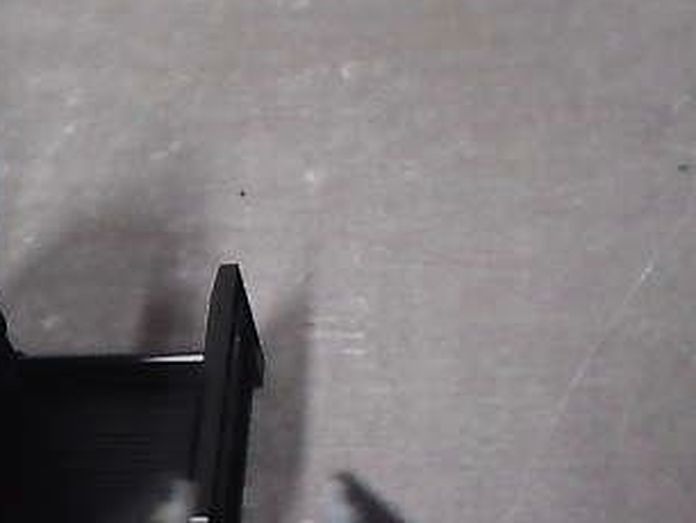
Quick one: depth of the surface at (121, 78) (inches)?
Approx. 24.2 in
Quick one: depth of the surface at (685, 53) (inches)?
Approx. 23.2 in
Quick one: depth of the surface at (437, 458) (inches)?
Approx. 17.4 in
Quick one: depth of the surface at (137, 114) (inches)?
Approx. 23.4 in
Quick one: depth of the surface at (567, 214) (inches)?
Approx. 20.6 in
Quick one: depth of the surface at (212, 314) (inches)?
Approx. 16.1 in
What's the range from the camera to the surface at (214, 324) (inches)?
Approx. 16.0 in
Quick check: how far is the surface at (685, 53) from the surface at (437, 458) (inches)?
Approx. 11.3 in
